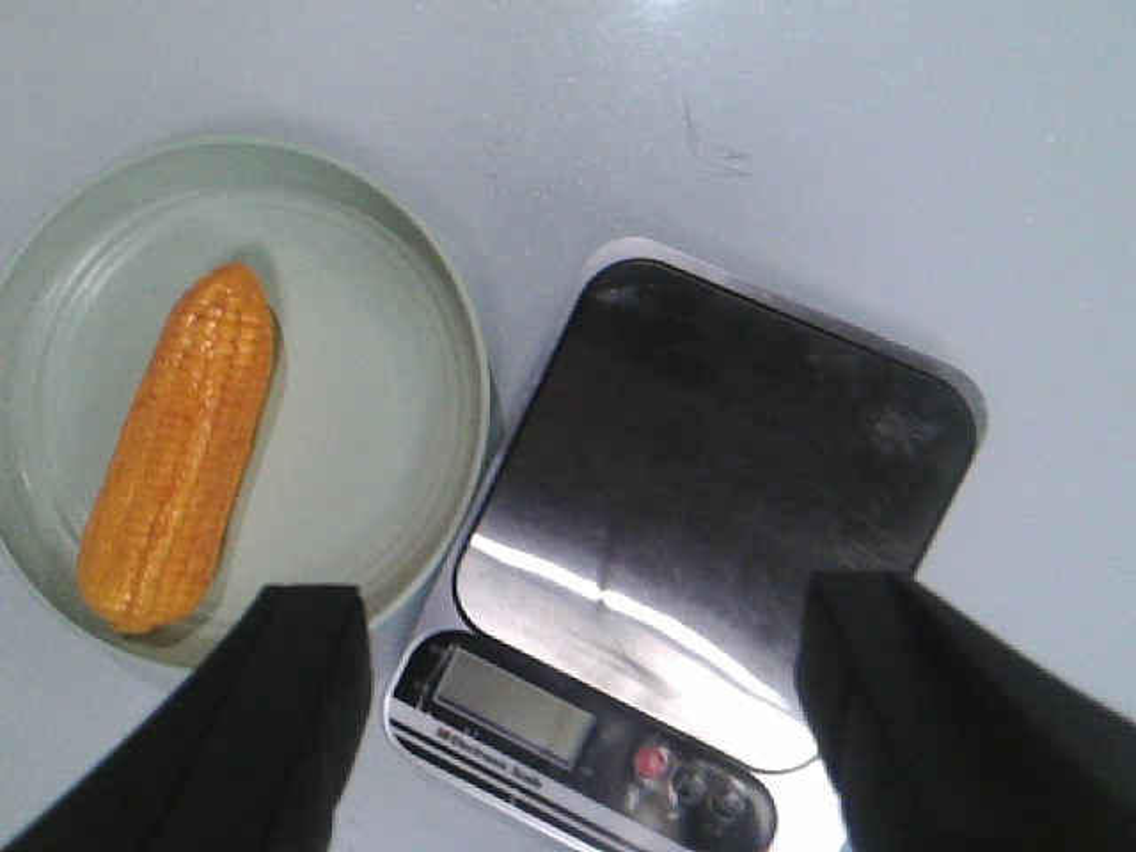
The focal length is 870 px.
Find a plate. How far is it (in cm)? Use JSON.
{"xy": [373, 435], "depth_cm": 33.1}
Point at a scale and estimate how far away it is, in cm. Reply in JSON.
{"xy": [719, 444], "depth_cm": 28.6}
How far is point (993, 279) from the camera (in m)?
0.32
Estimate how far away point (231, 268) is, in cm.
30.8
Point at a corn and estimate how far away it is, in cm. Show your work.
Pixel: (164, 506)
Endpoints: (121, 630), (251, 270)
Size in pixels = √((251 − 121)² + (630 − 270)²) = 383 px
Physical size ≈ 13.2 cm
Distance from the camera = focal length × physical size / size in pixels = 870 × 13.2 / 383 = 30.0 cm
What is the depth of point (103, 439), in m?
0.34
